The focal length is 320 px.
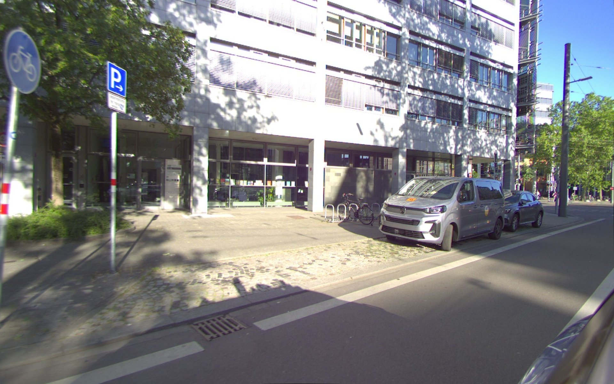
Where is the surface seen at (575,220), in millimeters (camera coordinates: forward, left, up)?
(16894, -14521, -1667)

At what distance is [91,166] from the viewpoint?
15.8 metres

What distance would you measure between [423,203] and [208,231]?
233 inches

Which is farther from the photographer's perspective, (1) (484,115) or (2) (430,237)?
(1) (484,115)

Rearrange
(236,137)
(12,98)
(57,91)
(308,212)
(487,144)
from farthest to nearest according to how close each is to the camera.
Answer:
(487,144) > (236,137) > (308,212) > (12,98) > (57,91)

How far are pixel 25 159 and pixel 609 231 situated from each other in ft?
70.5

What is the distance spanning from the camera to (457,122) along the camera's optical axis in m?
24.5

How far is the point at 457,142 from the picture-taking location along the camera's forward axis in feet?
71.1

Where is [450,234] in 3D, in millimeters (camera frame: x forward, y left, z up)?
(7793, -3612, -1083)

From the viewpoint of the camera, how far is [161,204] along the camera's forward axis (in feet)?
50.7

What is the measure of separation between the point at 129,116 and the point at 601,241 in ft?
54.5

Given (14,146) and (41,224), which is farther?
(14,146)

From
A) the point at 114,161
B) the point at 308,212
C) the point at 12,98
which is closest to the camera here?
the point at 12,98

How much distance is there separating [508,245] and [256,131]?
10.8 meters

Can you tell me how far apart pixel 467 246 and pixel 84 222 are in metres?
9.79

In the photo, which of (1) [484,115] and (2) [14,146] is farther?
(1) [484,115]

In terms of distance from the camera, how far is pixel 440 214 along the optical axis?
7.68m

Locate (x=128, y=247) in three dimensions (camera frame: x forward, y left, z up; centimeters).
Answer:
(687, 379, -122)

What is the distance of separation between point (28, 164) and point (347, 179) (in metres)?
15.7

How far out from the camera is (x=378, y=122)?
18458mm

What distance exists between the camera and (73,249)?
6542 mm

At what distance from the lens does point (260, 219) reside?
12282 mm

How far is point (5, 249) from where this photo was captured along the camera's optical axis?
635 centimetres
